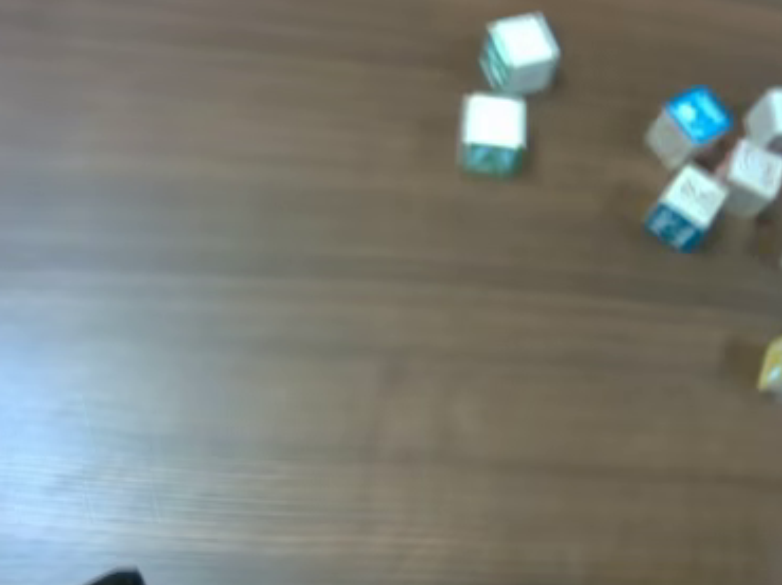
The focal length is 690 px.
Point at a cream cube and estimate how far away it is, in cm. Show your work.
Location: (518, 58)
Edge pixels: (480, 53), (559, 53)
Span in pixels = 559 - 480 = 79 px
True span ≈ 4.6 cm
Distance from the camera = focal length · true span / span in pixels = 690 · 4.6 / 79 = 40.2 cm
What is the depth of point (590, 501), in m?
0.355
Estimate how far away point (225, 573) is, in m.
0.318
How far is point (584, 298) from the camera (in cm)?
38.7
